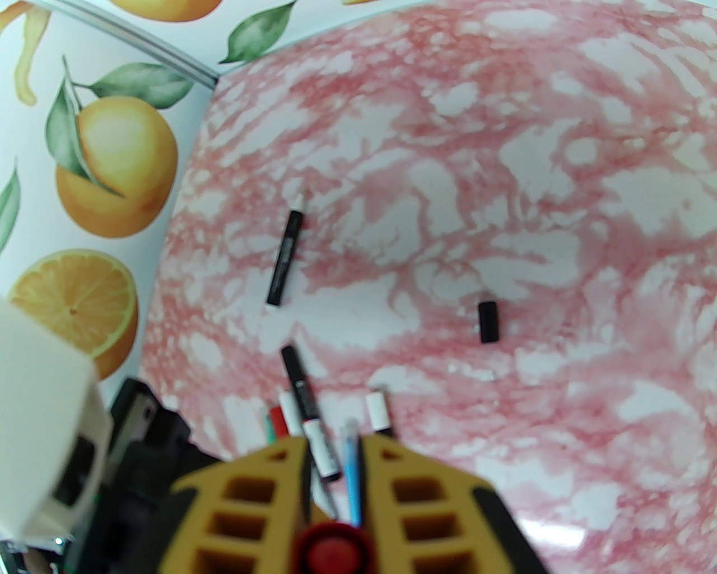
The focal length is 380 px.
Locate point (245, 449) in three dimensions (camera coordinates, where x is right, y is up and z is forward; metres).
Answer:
(-0.107, -0.209, 0.392)

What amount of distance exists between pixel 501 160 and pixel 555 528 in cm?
30.5

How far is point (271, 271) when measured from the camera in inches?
16.60

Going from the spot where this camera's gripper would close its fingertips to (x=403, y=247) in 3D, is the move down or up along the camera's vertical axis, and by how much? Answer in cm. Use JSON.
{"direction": "up", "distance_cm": 6.9}

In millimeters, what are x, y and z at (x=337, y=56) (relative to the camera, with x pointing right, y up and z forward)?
(1, 288, 444)

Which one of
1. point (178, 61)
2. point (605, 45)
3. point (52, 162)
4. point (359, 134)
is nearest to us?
point (605, 45)

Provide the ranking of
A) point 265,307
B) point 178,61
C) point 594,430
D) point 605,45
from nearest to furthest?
point 594,430 → point 605,45 → point 265,307 → point 178,61

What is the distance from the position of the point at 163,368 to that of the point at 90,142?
432mm

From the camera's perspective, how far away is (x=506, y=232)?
271 mm

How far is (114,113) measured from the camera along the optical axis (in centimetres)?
56.8

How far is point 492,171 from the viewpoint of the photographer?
0.288 m

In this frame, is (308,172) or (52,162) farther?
(52,162)

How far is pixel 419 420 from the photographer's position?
0.925 feet

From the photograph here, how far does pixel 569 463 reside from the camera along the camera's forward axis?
0.652 feet

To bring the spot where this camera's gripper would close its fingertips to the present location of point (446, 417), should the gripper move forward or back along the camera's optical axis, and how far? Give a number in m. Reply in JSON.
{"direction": "forward", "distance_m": 0.178}

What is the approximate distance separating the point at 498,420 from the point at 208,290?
39.8 cm

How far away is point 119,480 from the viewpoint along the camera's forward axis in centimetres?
9.7

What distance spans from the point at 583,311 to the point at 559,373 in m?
0.047

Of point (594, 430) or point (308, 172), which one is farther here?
point (308, 172)

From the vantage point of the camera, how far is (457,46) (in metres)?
0.332

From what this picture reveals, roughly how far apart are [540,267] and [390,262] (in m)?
0.133

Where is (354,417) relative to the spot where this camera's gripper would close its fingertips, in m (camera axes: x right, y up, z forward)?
(0.014, -0.084, 0.229)

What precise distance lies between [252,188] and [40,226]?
41.5 centimetres

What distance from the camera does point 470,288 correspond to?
11.08 inches

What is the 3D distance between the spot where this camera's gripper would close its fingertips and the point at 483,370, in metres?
0.204

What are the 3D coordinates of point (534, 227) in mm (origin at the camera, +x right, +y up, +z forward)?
(152, 33, 258)

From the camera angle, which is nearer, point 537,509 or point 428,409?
point 537,509
